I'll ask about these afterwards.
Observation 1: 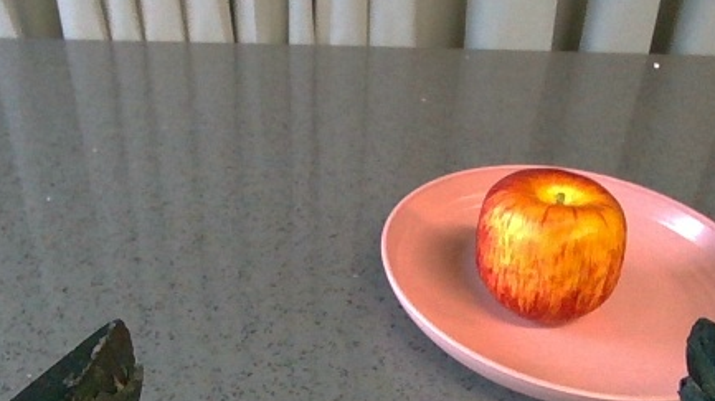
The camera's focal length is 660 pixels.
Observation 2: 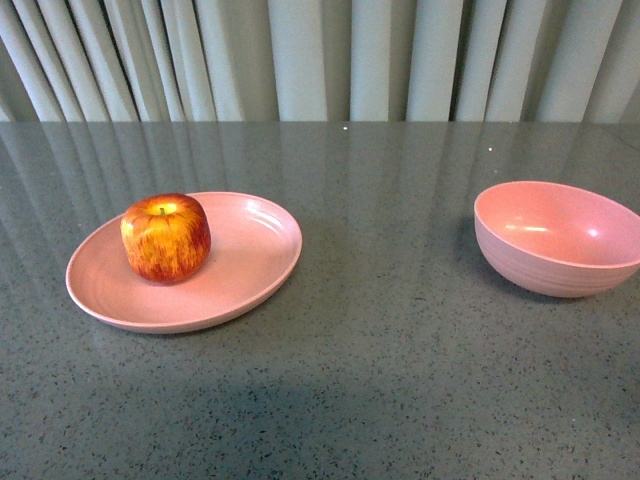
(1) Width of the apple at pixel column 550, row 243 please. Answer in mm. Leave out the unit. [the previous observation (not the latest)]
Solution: 67
